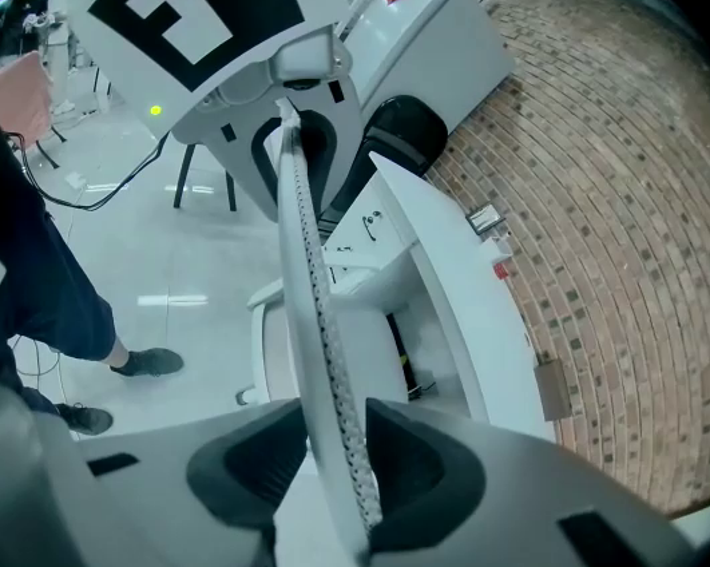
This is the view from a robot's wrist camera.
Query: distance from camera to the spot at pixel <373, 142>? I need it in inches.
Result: 31.2 inches
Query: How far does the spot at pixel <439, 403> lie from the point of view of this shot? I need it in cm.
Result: 70.6 centimetres
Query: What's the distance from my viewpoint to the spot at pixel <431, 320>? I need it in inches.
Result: 37.2 inches
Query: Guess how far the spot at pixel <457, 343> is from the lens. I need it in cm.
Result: 43.4 centimetres
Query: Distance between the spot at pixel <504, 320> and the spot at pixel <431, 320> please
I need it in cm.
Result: 40.2 centimetres
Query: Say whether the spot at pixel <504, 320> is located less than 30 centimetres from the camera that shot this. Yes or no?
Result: no
